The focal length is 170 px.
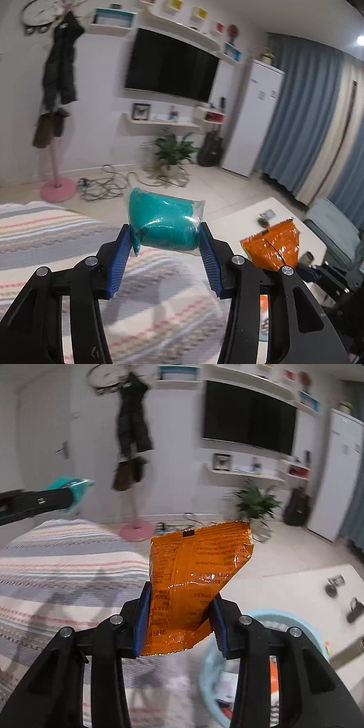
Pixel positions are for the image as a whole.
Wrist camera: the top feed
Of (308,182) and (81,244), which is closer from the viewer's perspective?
(81,244)

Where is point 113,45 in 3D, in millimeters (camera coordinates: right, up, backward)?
(-565, 1213, -1069)

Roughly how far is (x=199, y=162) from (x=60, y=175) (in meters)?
1.805

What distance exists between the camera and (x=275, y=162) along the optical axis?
7.756ft

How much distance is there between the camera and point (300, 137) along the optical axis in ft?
6.392

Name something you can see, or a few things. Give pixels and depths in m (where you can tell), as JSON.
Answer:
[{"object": "striped blanket", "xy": [26, 246], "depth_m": 0.196}, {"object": "clear shiny plastic pouch", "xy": [165, 224]}]

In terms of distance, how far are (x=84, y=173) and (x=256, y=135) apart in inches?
86.77

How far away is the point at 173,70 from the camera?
4.854 ft

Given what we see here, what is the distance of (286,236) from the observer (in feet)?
0.592

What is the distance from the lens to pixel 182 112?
6.307 ft

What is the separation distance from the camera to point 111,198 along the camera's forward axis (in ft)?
4.686

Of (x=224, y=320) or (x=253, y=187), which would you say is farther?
(x=253, y=187)

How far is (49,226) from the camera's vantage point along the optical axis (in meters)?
0.254

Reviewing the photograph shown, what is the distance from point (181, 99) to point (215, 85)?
0.568 m

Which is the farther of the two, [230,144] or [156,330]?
[230,144]

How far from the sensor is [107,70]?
1188mm

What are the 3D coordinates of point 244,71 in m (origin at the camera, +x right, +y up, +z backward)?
(0.975, 1.634, -2.062)

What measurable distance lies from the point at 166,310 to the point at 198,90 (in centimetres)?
202.3
